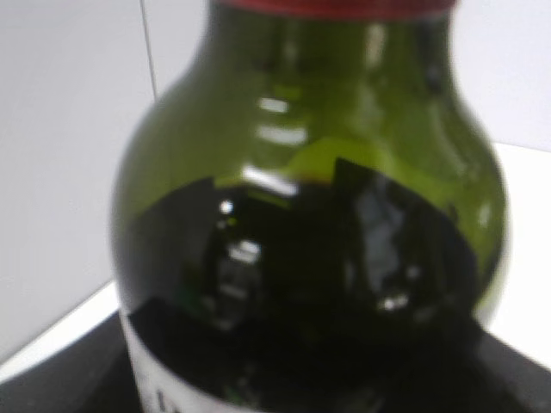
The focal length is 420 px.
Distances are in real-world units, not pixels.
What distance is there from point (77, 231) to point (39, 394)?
31.6 centimetres

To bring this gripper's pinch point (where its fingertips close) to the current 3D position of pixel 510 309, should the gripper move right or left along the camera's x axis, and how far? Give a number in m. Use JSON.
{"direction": "right", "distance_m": 0.193}

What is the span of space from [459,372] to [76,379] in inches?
2.65

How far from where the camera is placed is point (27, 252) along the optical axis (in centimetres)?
32.3

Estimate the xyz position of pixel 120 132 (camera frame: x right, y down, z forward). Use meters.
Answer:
(-0.135, -0.053, 0.364)

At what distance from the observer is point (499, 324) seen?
34.5 cm

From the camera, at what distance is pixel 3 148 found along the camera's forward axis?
285 mm

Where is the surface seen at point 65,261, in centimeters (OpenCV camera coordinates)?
(-17.5, 5.5, 35.2)

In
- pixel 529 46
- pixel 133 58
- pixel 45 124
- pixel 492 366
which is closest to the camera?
pixel 492 366

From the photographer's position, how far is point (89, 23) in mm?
318

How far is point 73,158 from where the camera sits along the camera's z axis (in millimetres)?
332

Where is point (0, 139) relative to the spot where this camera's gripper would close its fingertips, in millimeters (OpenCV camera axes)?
(-186, -68, 162)

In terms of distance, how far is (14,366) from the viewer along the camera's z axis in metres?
0.31

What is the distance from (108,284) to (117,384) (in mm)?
337

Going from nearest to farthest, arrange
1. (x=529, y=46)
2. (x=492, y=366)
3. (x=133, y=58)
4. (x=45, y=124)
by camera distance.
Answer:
1. (x=492, y=366)
2. (x=45, y=124)
3. (x=133, y=58)
4. (x=529, y=46)

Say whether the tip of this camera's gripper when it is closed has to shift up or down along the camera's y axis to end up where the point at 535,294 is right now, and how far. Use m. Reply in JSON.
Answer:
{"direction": "down", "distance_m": 0.055}

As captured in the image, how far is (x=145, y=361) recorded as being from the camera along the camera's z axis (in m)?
0.09

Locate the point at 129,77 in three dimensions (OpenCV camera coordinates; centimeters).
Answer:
(-12.6, -9.9, 36.0)

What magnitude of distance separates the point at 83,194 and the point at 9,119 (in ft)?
0.27

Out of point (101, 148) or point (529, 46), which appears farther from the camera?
point (529, 46)

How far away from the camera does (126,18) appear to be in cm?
34.5

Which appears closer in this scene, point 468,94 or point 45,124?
point 45,124

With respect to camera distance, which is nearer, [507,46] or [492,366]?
[492,366]

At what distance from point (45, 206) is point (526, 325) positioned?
389 millimetres

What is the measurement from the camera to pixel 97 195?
1.178ft

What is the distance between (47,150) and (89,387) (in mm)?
288

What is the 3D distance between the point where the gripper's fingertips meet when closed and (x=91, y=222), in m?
0.29
